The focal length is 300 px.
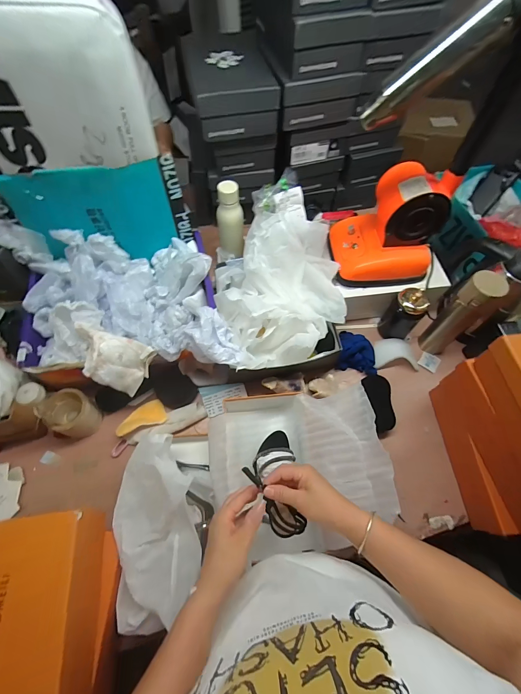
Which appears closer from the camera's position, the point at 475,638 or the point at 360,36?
the point at 475,638

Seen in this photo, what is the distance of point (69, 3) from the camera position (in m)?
0.41

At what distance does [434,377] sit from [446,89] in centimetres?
113.0

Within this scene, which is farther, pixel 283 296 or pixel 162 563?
pixel 283 296

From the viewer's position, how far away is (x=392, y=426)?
65.7 cm

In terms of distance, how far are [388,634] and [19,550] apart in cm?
47.6

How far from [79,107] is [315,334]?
0.57m

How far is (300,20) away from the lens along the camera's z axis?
57.5cm

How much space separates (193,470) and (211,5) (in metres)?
2.10

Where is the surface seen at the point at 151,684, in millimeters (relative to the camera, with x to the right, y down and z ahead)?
(-111, 341, 306)

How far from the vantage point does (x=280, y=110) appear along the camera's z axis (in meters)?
0.69

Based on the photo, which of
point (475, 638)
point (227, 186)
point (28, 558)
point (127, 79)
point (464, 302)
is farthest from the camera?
point (227, 186)

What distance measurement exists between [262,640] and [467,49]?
72.7cm

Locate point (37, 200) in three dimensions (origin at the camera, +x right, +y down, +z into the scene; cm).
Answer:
(-44.7, -29.4, 60.6)

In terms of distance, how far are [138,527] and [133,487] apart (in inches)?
2.53

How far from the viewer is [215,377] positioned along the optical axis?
70.8 centimetres

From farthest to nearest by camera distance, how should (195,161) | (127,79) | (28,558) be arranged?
(195,161) → (127,79) → (28,558)

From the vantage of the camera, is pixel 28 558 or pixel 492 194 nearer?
pixel 28 558

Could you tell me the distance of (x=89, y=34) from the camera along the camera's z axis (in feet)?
1.39

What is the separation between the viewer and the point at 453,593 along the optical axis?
0.34 meters

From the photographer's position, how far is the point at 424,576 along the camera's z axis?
1.159ft

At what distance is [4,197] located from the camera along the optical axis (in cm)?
58.9

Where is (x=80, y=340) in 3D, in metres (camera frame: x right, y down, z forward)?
(-0.374, -0.013, 0.628)
